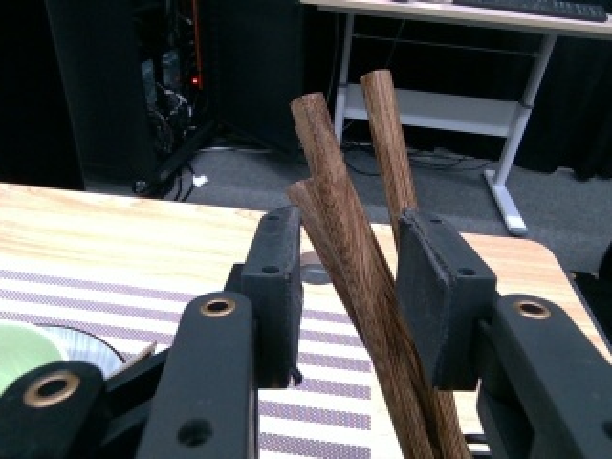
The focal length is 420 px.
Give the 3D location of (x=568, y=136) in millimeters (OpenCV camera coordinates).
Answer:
(1213, -428, 1875)

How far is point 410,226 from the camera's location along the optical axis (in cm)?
9.5

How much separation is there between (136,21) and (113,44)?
0.393ft

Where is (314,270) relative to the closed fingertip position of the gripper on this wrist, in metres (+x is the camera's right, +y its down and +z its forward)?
(-0.003, 0.033, 0.287)

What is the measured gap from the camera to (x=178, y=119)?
1.725 meters

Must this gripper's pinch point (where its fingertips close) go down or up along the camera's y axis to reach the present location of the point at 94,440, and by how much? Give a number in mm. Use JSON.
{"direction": "down", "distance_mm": 21}

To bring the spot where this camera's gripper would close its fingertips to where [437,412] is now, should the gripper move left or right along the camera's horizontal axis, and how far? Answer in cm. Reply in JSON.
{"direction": "right", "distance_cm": 2.0}

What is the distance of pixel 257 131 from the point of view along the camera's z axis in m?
1.804

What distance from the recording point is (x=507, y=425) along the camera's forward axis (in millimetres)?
67

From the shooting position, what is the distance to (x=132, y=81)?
1.372 metres

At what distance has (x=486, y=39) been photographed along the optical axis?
1.586 metres

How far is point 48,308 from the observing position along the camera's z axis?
347 millimetres

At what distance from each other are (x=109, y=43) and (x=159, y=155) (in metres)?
0.432

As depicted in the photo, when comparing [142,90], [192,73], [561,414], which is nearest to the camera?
[561,414]

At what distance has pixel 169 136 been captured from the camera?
5.395 feet

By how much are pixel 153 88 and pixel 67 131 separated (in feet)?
1.427

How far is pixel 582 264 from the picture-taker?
145.2cm

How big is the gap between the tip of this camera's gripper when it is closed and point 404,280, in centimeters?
2.0

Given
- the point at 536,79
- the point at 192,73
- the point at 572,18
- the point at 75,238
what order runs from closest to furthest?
the point at 75,238
the point at 572,18
the point at 536,79
the point at 192,73

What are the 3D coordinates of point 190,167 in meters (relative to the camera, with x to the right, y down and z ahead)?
(-0.509, -0.274, 1.843)

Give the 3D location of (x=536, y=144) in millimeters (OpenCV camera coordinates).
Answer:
(1083, -400, 1918)

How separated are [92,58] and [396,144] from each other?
1.499 metres

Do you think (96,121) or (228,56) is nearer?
(96,121)

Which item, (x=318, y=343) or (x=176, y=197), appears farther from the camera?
(x=176, y=197)

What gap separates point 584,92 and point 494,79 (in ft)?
1.373

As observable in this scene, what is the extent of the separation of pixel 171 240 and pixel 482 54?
1.662m

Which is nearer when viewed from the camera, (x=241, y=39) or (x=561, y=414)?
(x=561, y=414)
